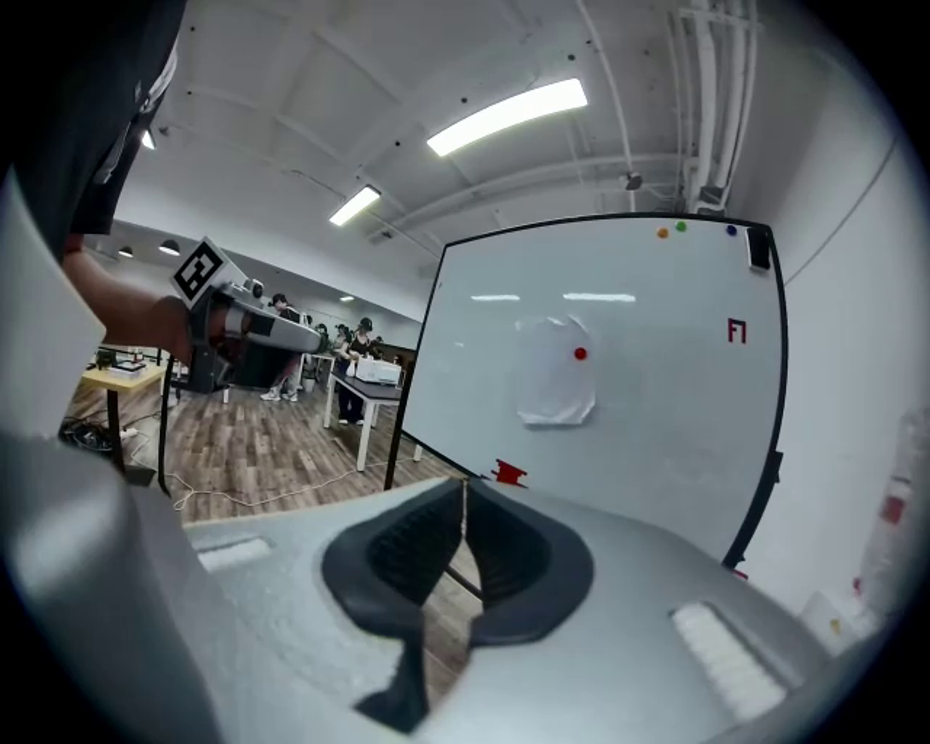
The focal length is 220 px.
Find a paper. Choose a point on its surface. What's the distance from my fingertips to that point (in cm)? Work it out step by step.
Where the fingertips would meet: pixel (452, 475), depth ≈ 10.7 cm
Paper: pixel (555, 381), depth ≈ 57.4 cm
Forward = object depth − fingertip depth = 57.4 − 10.7 = 46.7 cm
Right of the fingertips ≈ 25.1 cm
Down from the fingertips ≈ -2.6 cm
Total distance = √(forward² + right² + down²) = √(46.7² + 25.1² + (-2.6)²) = 53.1 cm
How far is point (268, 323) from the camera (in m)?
0.174
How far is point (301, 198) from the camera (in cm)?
301.2
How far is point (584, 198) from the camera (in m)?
2.186
